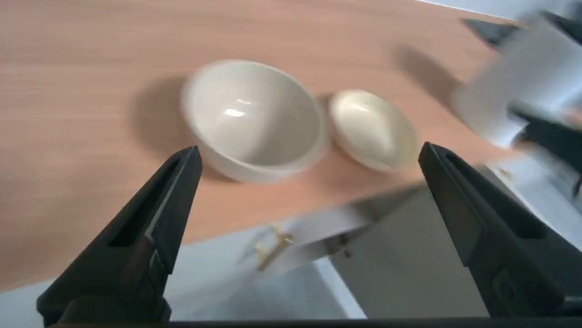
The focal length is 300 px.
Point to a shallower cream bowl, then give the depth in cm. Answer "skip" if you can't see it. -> (x=372, y=128), 47.7 cm
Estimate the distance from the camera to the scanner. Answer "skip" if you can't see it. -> skip
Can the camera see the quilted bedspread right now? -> no
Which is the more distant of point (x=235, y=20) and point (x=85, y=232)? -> point (x=235, y=20)
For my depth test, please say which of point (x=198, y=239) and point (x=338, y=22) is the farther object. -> point (x=338, y=22)
